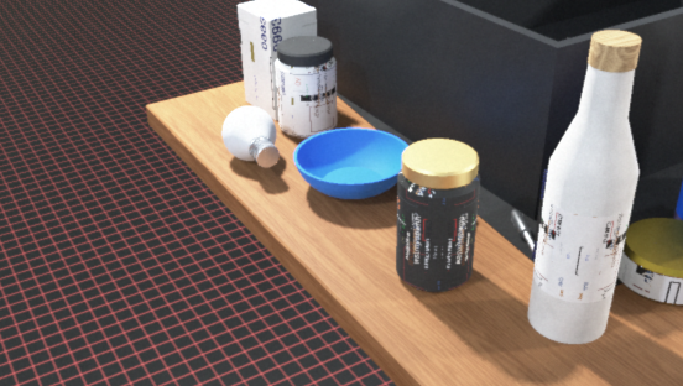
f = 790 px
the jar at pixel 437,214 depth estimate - 61.4 cm
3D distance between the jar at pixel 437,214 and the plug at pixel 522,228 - 14.0 cm
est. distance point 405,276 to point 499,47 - 23.0 cm
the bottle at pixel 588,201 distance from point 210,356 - 115.3 cm
